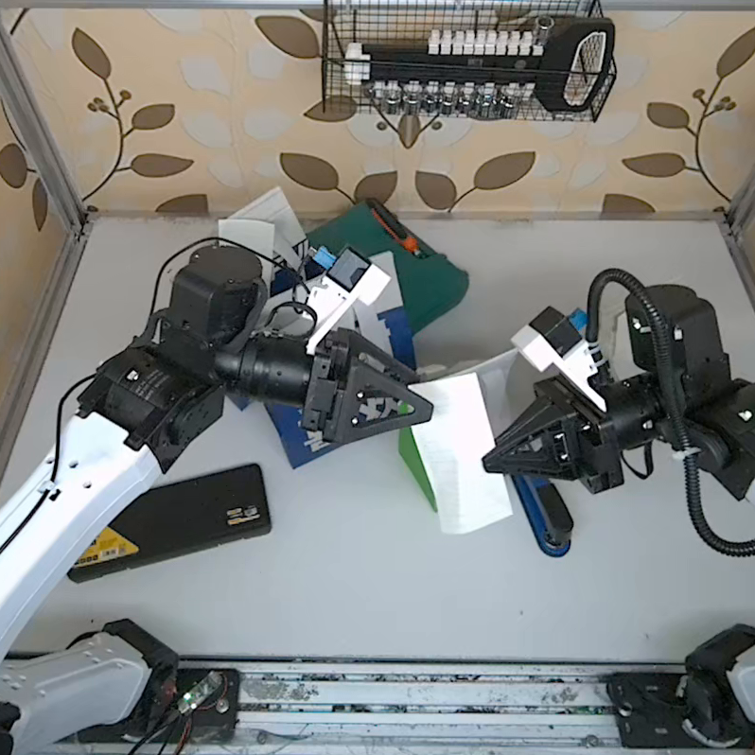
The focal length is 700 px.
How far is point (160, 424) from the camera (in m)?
0.485
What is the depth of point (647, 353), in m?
0.586
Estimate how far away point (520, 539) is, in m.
0.883
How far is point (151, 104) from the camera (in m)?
1.092
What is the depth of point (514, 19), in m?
0.952
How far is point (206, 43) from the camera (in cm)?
101.7
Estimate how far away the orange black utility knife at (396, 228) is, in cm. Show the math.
Physical span ≈ 13.0 cm
Edge pixels: (367, 199), (424, 256)
Apparent span = sqrt((424 - 367)^2 + (256 - 199)^2) = 81 px
Distance from the camera = focal length * physical span / apparent span = 700 * 13.0 / 81 = 112.3 cm
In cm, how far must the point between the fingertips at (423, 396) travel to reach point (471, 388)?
4.2
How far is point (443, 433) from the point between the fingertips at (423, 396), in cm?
4.2
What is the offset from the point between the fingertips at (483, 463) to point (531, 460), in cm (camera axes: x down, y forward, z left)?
0.0, 0.9, -4.3
